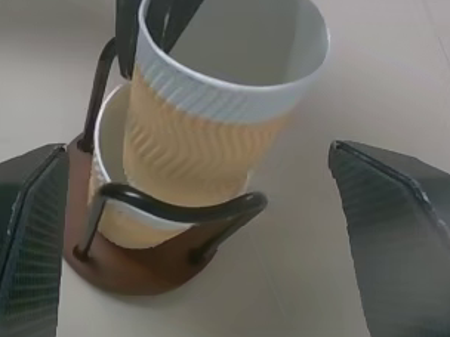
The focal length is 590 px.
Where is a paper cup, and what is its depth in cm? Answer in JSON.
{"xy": [209, 104], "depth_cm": 18.9}
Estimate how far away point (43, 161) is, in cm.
8.8
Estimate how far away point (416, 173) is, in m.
0.08
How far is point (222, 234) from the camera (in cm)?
32.5
